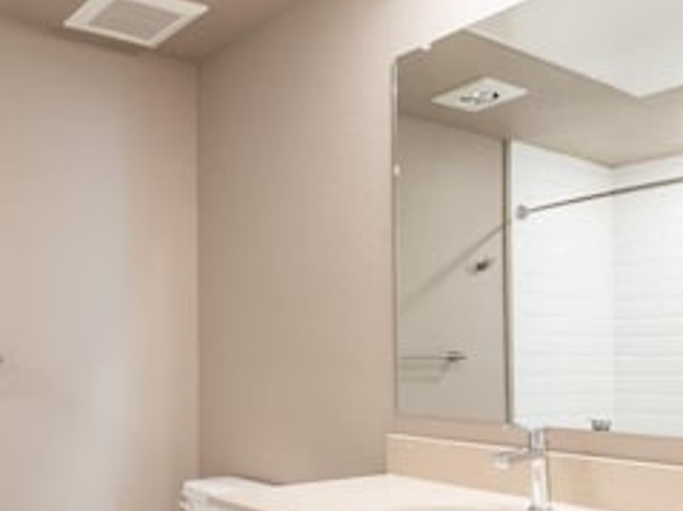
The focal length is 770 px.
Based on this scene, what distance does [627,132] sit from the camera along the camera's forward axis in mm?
1733

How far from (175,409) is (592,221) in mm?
1534

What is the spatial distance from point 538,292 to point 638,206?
0.92 ft

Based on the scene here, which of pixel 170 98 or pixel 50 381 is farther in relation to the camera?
pixel 170 98

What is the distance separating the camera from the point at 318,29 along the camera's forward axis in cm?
235

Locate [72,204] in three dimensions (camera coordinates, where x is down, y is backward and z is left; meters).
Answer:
(-0.17, -2.46, 0.89)

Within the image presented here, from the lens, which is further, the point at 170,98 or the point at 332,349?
the point at 170,98

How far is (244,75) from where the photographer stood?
8.56 feet

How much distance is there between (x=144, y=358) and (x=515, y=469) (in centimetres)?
134

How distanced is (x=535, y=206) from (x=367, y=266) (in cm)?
48

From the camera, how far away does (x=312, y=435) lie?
226 centimetres

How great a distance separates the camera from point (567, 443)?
5.60ft

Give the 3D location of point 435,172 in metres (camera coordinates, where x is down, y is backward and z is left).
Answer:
(-0.20, -2.03, -0.21)

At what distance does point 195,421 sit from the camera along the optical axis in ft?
8.81

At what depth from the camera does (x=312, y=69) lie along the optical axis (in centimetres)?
236

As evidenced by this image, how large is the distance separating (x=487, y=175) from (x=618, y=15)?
1.37ft

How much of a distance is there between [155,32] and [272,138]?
505 millimetres

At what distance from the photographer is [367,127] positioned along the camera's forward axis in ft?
7.14

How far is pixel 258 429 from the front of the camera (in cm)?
243

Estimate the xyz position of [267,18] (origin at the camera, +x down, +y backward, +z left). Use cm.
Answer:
(-73, -251, 26)
